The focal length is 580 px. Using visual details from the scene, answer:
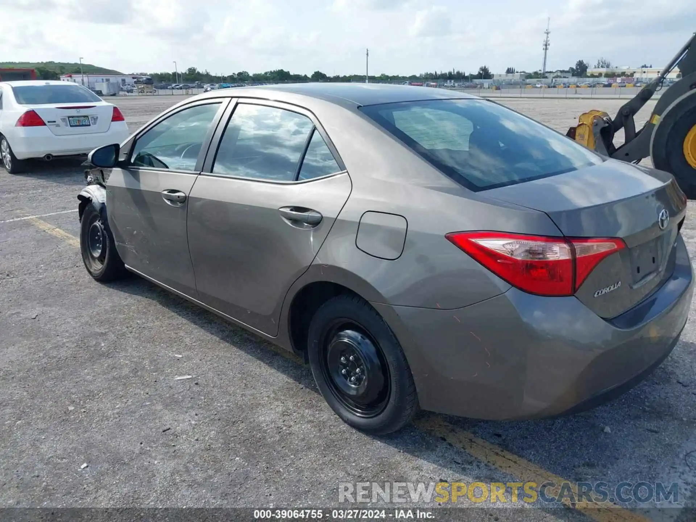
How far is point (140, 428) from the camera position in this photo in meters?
3.00

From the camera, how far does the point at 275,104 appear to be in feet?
10.8

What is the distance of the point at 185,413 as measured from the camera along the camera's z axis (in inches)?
123

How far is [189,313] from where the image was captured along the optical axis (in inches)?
174

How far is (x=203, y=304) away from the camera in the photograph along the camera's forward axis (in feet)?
12.2

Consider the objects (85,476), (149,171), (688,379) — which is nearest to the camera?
(85,476)

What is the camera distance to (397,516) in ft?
7.83

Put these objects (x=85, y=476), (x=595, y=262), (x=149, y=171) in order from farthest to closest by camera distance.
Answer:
(x=149, y=171)
(x=85, y=476)
(x=595, y=262)

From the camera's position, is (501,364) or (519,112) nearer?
(501,364)

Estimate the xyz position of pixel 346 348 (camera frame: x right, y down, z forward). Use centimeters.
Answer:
(-1, 42, 280)

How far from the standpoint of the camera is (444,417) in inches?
120

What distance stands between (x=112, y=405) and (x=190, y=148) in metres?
1.64

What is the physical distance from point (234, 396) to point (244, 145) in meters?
1.44

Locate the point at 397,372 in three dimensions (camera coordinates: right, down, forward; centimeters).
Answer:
(22, 50, 258)

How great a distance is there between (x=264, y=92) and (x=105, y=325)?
2.12 m

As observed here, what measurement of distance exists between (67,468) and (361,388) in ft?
4.67

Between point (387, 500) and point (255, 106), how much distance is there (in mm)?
2247

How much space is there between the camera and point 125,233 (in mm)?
4309

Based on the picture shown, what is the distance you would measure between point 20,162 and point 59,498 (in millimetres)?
9738

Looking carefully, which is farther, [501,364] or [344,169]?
[344,169]

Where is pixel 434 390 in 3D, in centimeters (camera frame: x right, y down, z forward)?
(37, 56, 250)

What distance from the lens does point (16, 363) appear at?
3.71m

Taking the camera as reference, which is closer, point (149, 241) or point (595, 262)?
point (595, 262)
